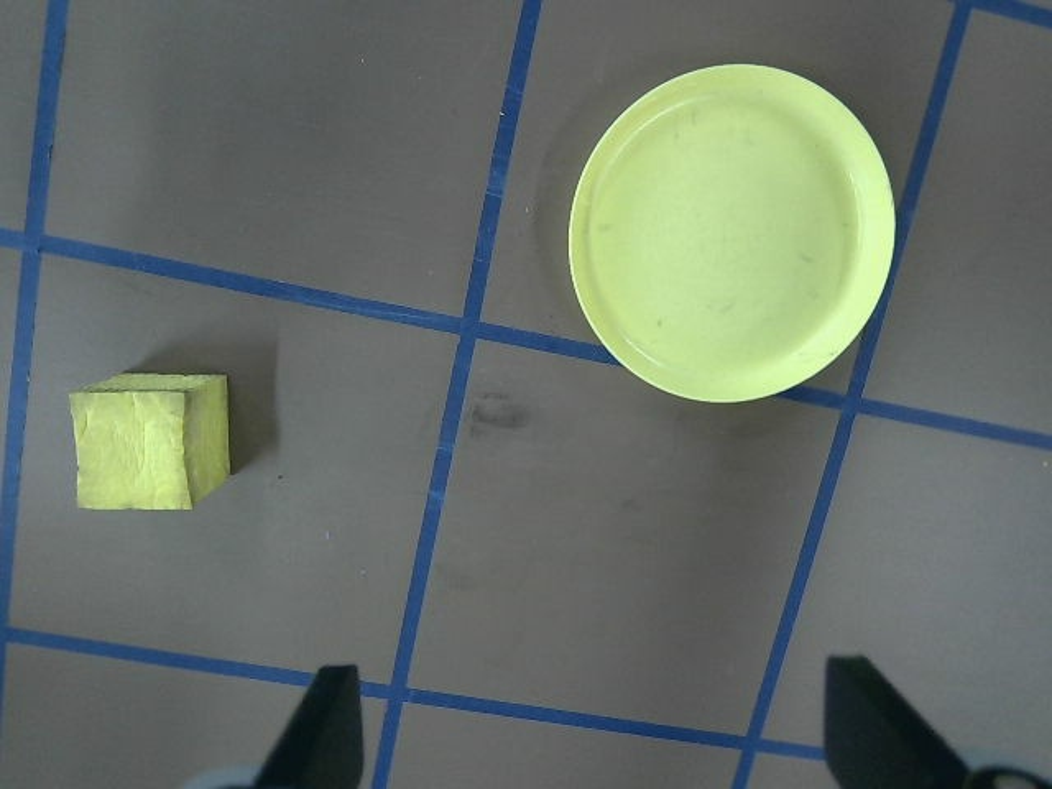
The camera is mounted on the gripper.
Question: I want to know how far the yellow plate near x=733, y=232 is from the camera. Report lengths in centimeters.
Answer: That's 43.5 centimeters.

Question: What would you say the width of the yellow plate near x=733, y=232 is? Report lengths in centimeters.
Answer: My estimate is 18.5 centimeters.

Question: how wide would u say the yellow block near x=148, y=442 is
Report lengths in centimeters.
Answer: About 8.0 centimeters, judging by the image.

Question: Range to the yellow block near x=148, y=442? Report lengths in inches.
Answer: Somewhere near 15.1 inches.

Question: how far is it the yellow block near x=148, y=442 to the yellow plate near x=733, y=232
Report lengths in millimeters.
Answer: About 334 millimeters apart.

